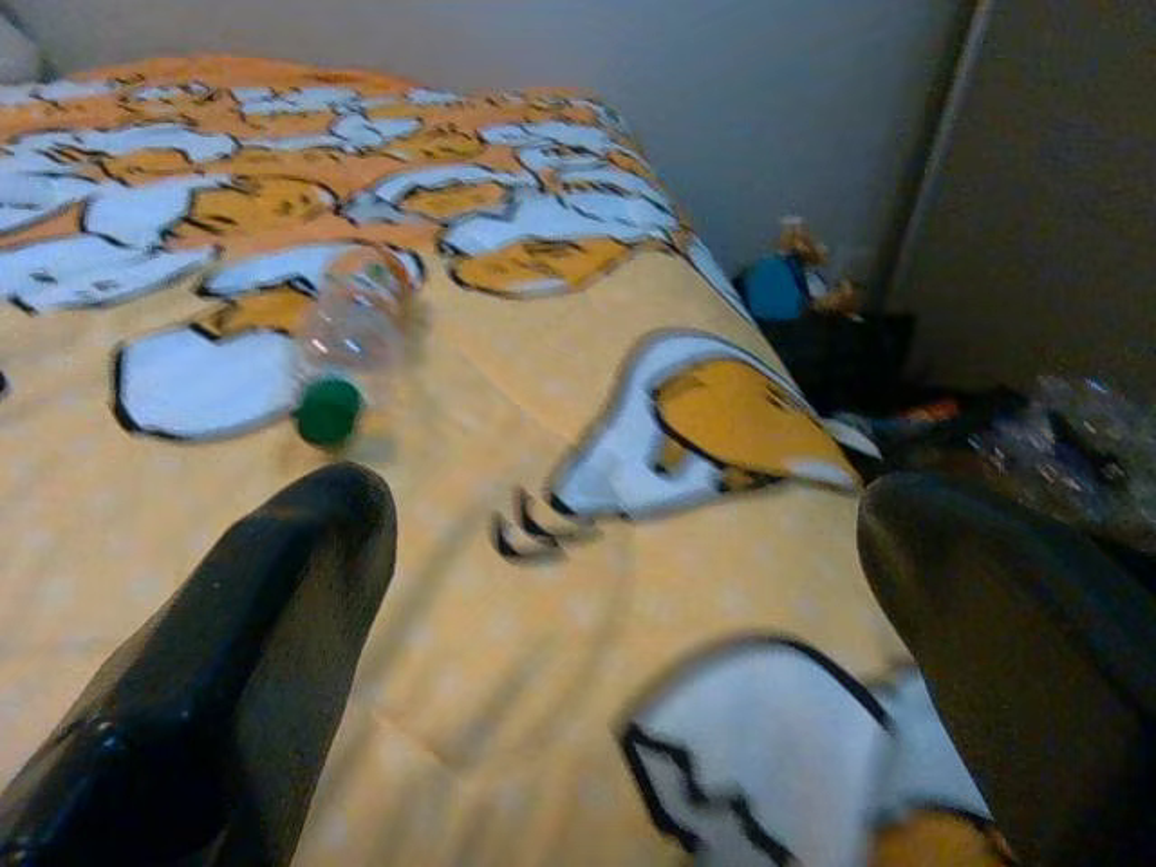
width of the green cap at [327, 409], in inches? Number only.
0.9
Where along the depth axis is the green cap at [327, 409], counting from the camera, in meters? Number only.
0.289
